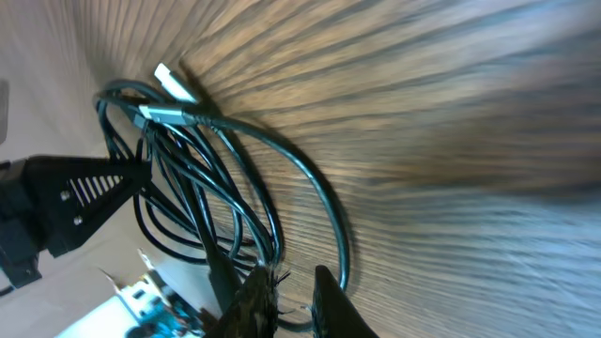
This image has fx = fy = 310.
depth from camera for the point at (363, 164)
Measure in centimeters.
The depth is 10.4 cm.

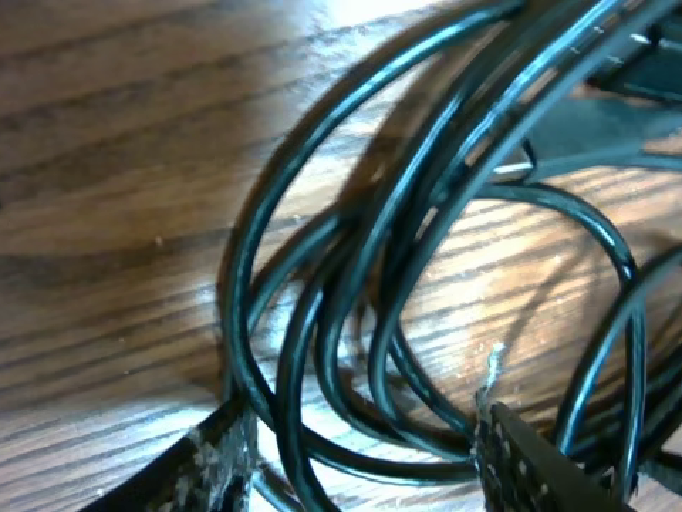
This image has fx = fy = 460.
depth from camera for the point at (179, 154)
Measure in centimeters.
The depth is 7.6 cm.

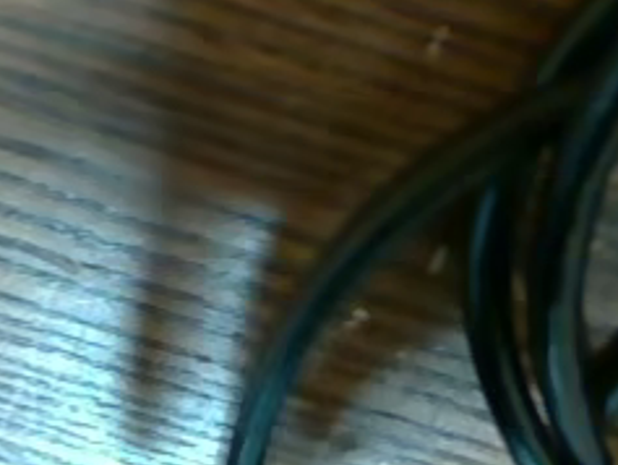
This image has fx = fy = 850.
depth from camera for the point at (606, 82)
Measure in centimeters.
The depth is 7.6 cm.

